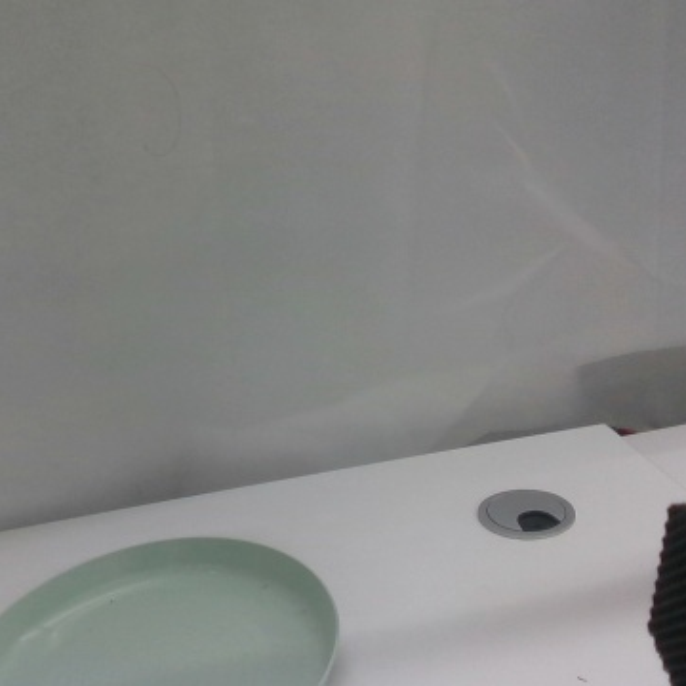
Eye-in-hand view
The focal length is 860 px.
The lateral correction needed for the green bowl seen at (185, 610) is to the left.
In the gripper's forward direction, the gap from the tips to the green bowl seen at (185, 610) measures 0.291 m.
